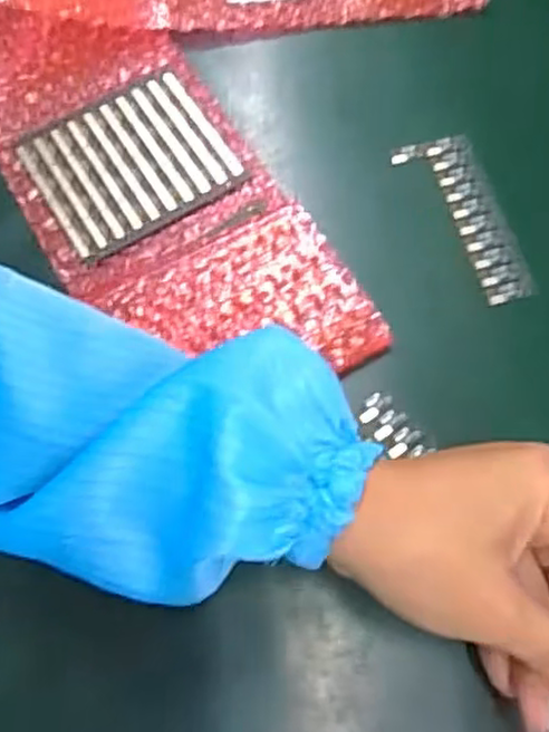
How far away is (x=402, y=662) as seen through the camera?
325 mm

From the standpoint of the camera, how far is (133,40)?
417 millimetres

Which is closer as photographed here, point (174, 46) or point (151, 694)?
point (151, 694)

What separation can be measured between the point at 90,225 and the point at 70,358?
0.404ft

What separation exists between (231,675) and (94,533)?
0.101 metres

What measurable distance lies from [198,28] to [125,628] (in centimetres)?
31.8

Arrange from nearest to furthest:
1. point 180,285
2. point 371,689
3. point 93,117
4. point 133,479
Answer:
point 133,479, point 371,689, point 180,285, point 93,117

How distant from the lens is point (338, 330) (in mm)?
358

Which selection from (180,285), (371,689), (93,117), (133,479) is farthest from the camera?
(93,117)

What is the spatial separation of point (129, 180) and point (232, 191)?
54mm

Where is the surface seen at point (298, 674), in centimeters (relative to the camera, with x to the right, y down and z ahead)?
(1.0, 12.6, 32.4)

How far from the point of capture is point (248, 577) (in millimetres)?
337

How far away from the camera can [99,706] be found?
327mm

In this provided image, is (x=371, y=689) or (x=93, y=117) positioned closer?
(x=371, y=689)

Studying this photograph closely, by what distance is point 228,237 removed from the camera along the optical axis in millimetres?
373

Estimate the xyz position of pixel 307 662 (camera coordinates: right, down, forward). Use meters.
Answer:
(0.013, 0.122, 0.326)

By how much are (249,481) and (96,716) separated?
14.8 centimetres

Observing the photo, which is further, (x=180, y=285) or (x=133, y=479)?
(x=180, y=285)

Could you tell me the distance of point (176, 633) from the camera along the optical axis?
33.5cm

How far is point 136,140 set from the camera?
1.297 feet

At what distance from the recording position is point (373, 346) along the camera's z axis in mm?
360

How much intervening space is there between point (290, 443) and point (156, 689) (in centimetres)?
13.6

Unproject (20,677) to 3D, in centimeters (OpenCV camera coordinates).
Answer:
(-10.6, 12.9, 32.6)
